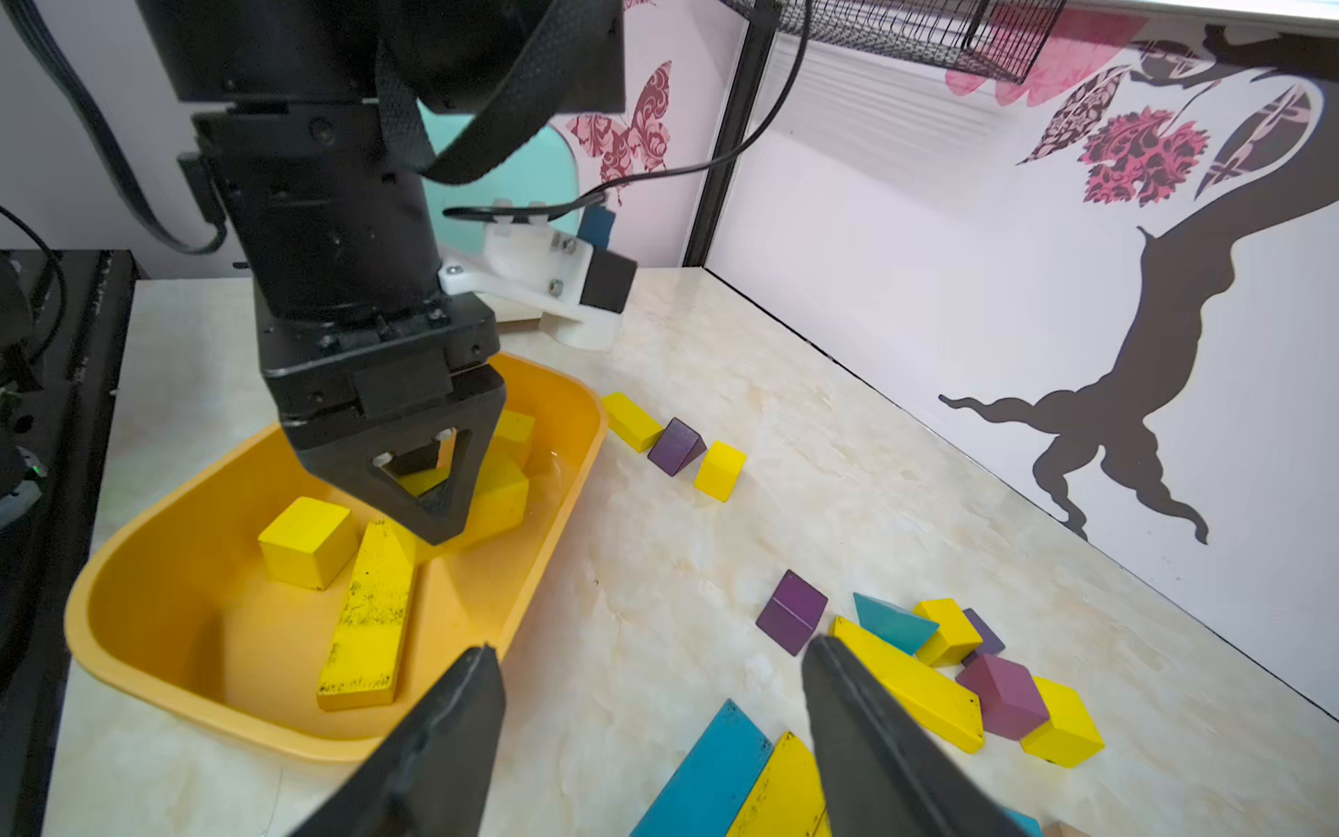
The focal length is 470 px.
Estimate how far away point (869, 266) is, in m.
0.643
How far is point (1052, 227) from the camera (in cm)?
49.7
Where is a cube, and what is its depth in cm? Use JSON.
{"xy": [997, 678], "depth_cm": 28.5}
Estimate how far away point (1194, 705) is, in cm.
34.6
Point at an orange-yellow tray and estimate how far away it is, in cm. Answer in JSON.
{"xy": [183, 629], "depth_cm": 21.3}
